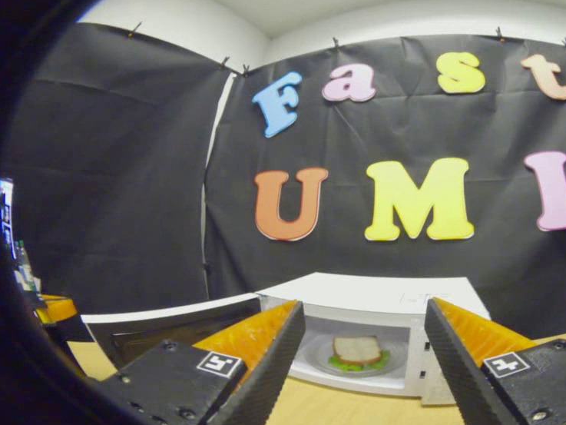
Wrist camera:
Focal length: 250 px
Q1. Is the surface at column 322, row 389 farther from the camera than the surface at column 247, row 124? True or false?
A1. False

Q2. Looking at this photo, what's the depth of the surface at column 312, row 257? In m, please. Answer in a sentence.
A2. It's about 0.874 metres away.

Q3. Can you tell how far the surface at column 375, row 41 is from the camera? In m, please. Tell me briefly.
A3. 0.820 metres or so.

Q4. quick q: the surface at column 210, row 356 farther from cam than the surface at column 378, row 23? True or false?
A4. False

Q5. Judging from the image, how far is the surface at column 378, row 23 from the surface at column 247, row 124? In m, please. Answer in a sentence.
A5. I get 1.430 metres.

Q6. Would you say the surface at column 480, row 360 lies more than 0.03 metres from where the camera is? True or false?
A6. True

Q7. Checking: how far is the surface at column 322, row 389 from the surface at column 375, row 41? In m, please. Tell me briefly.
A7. Looks like 1.434 metres.

